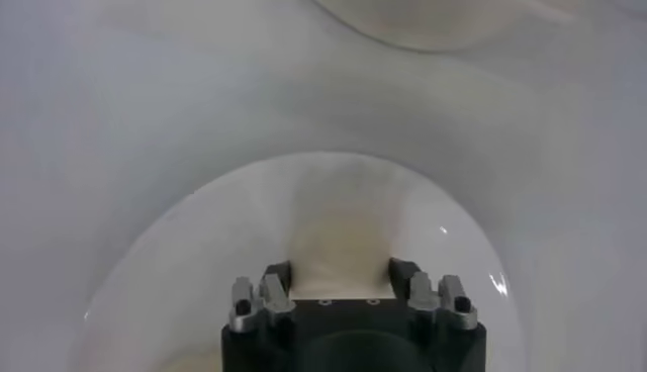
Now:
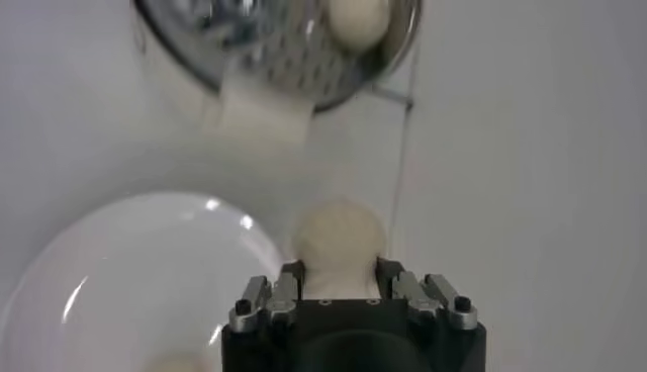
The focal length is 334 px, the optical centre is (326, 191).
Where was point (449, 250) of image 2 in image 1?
out of view
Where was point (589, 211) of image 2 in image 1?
out of view
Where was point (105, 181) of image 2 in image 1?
[208, 148]
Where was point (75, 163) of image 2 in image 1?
[158, 117]
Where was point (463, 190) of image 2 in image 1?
out of view
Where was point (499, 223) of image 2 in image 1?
out of view
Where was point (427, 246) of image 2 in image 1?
out of view
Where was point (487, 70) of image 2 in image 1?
out of view
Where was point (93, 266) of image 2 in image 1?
[196, 299]
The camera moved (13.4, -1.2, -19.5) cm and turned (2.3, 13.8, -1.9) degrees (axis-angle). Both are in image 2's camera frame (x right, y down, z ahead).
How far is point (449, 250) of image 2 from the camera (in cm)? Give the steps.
Same point in image 1: out of view, so can't triangulate
Depth ≈ 60.3 cm
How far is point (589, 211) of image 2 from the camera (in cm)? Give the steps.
Same point in image 1: out of view, so can't triangulate
Depth ≈ 72.0 cm
